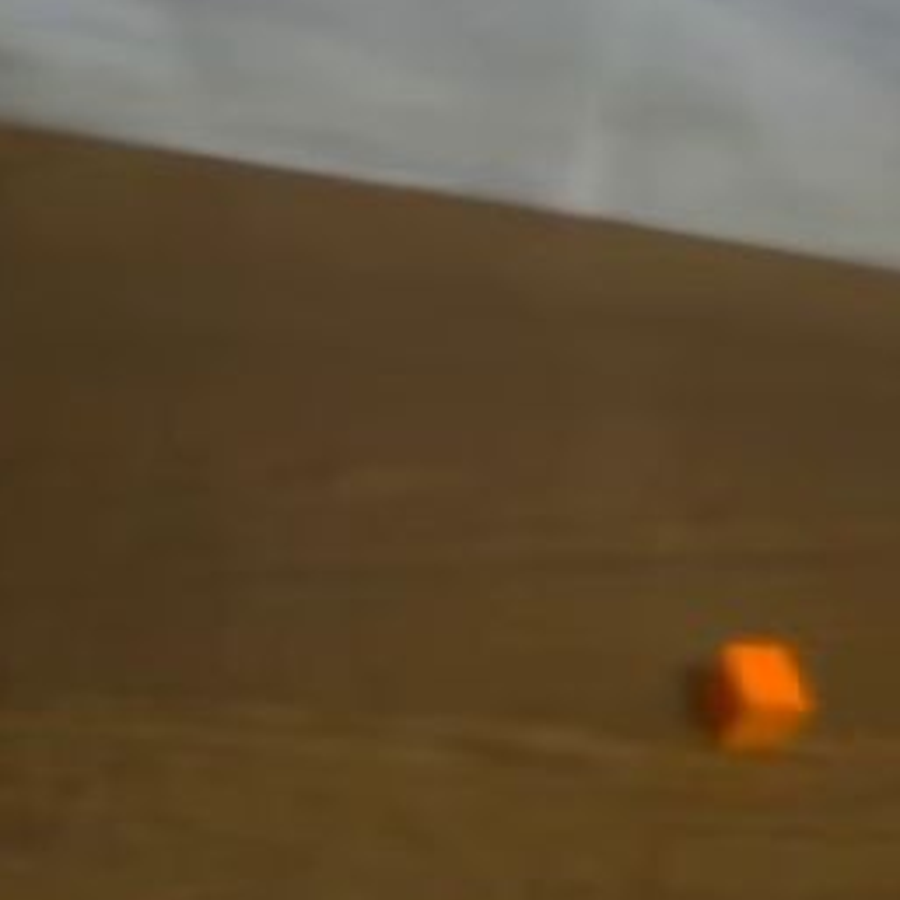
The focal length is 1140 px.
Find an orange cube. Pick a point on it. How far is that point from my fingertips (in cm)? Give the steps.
Where the fingertips would meet: pixel (384, 811), depth ≈ 9.6 cm
Orange cube: pixel (761, 691), depth ≈ 40.0 cm
Ahead = object depth - fingertip depth = 40.0 - 9.6 = 30.4 cm
Right of the fingertips ≈ 13.4 cm
Down from the fingertips ≈ 7.0 cm
Total distance = √(ahead² + right² + down²) = √(30.4² + 13.4² + 7.0²) = 34.0 cm
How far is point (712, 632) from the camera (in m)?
0.453
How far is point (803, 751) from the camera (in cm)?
41.5
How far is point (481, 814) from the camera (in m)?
0.363
